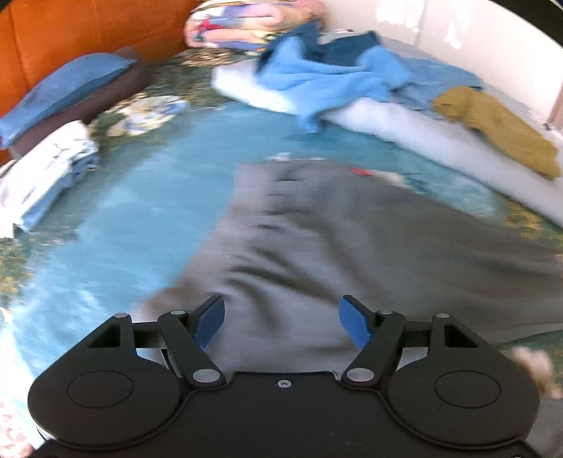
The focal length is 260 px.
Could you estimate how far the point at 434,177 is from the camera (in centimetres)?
38.5

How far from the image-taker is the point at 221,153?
1.333 ft

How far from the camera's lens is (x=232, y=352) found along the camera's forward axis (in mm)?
201

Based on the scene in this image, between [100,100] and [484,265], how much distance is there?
34.40 inches

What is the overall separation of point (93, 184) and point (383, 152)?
510 millimetres

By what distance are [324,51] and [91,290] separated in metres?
0.698

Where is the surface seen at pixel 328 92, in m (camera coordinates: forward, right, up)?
(0.390, 0.070, 0.237)

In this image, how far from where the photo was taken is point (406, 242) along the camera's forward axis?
29.6cm

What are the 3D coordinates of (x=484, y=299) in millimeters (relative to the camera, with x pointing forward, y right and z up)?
(237, 233, -76)

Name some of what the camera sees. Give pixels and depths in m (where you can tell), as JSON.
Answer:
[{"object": "mustard garment", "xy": [499, 130], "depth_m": 0.386}, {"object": "teal flowered bedspread", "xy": [123, 218], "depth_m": 0.312}, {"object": "grey garment", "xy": [316, 246], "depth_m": 0.277}, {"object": "orange headboard", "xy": [70, 31]}, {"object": "blue pillow", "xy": [67, 94]}]

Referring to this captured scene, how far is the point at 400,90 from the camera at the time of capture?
18.68 inches

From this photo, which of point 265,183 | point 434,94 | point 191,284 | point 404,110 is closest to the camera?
point 191,284

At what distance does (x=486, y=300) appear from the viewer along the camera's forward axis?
9.33 inches

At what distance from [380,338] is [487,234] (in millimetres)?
361

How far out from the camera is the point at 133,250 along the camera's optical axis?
0.925 feet

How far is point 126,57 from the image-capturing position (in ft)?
1.705

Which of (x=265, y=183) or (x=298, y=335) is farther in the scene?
(x=265, y=183)
